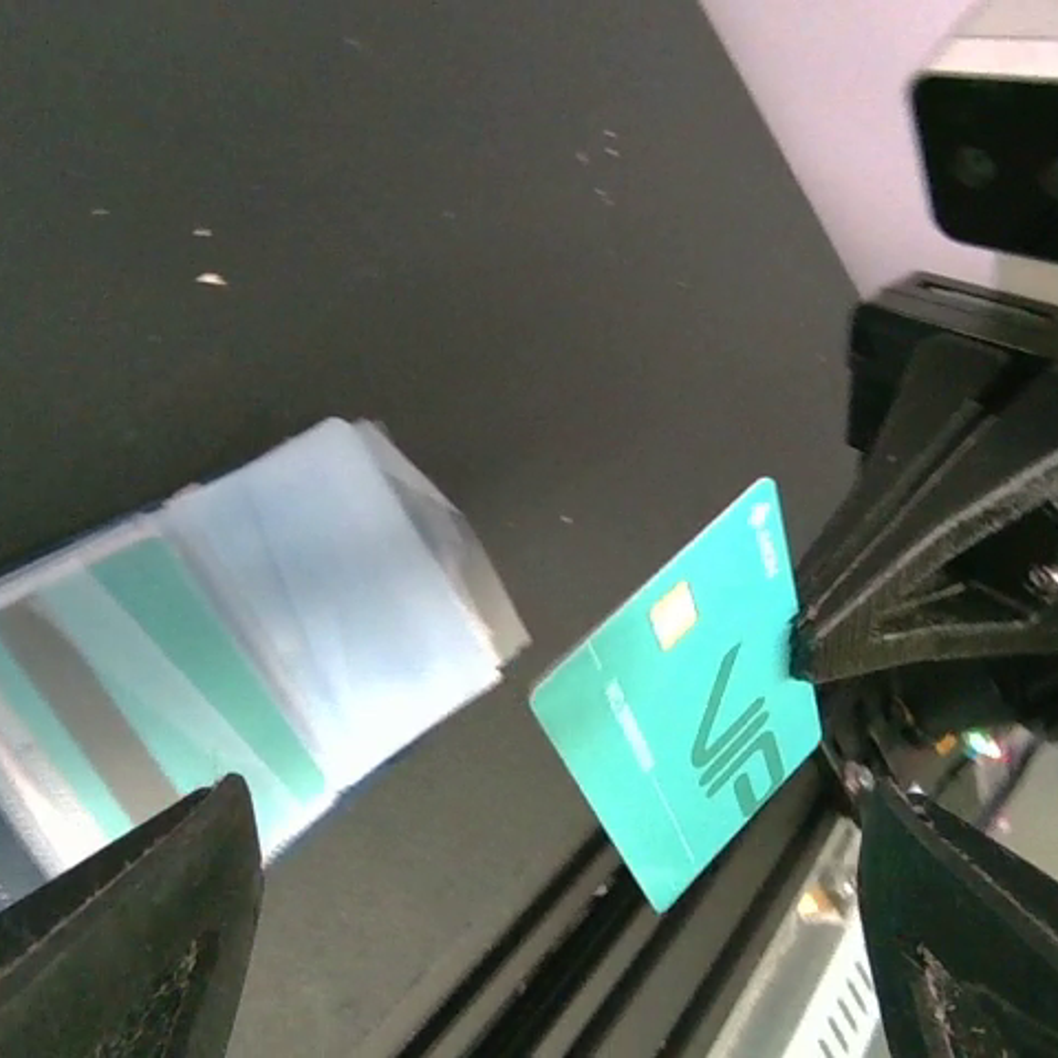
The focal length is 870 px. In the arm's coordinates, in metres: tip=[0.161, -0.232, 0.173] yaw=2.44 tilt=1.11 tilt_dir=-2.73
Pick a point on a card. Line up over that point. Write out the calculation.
Card: pixel (677, 717)
Spot straight below the gripper: (111, 912)
Error right in the picture ≈ 0.048 m
Error up in the picture ≈ 0.027 m
Picture right, in the arm's axes = (cos(yaw), sin(yaw)) = (cos(2.44), sin(2.44)) = (-0.764, 0.645)
Picture up, in the arm's axes = (-sin(yaw), cos(yaw)) = (-0.645, -0.764)
Move = error right * picture right + error up * picture up = 0.048 * (-0.764, 0.645) + 0.027 * (-0.645, -0.764) = (-0.054, 0.010) m
Target = tip + move = (0.161, -0.232) + (-0.054, 0.010) = (0.107, -0.222) m
Distance to move = sqrt((-0.054)^2 + 0.010^2) = 0.055 m
Already lined up (within 0.02 m)? 0.055 >= 0.02, so no
